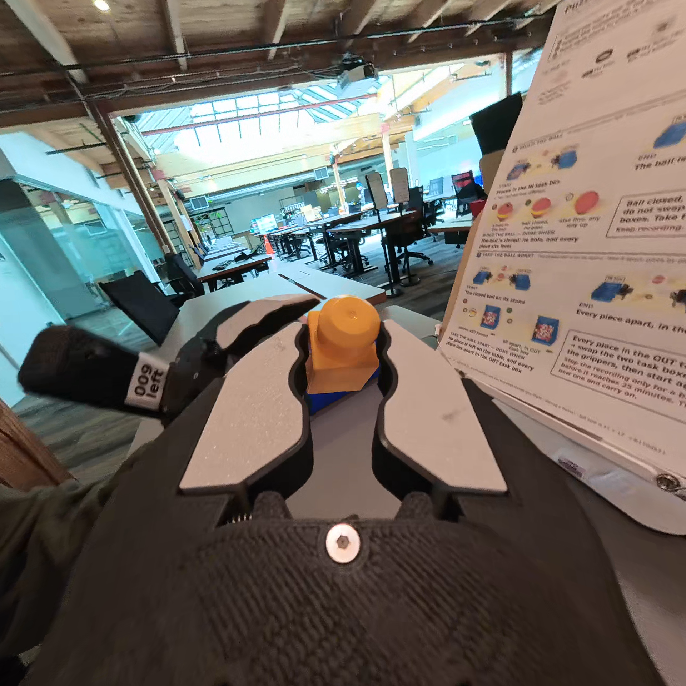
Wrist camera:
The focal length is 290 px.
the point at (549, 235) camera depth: 299 mm
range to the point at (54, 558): 276 mm
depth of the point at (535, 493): 62 mm
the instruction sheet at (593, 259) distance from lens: 263 mm
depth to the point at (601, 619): 45 mm
